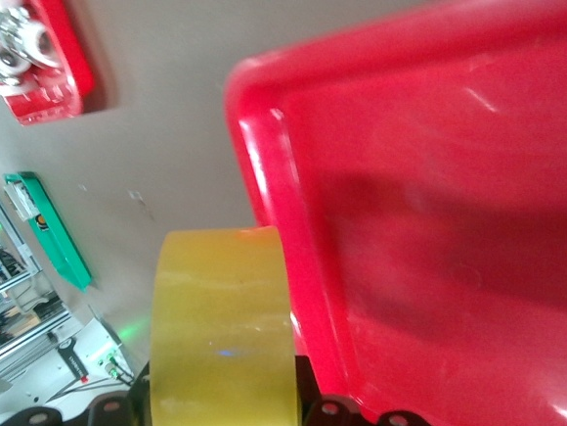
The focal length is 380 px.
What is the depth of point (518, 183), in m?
0.172
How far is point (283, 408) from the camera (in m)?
0.126
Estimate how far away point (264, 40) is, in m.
0.234
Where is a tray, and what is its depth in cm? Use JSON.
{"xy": [431, 196], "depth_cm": 20.6}
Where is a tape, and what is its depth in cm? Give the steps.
Pixel: (222, 334)
Edges: (150, 353), (294, 347)
Apparent size = sqrt((294 - 150)^2 + (353 - 347)^2) = 144 px
Physical size: about 5.0 cm
Distance = focal length * physical size / apparent size = 380 * 5.0 / 144 = 13.2 cm
